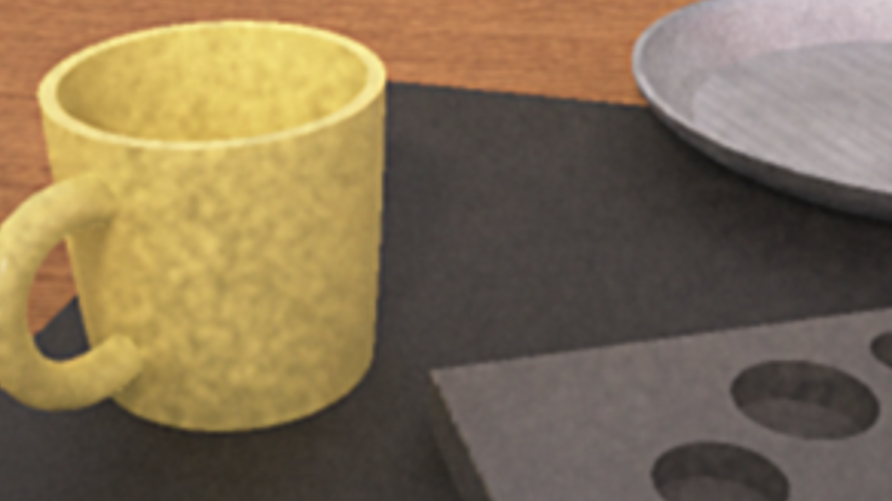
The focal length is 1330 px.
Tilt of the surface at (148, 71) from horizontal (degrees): 89
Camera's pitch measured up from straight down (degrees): 62
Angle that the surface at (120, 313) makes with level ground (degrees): 86
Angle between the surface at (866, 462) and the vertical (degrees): 90
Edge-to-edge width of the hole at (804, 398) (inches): 1.1
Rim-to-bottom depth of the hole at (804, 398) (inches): 0.4
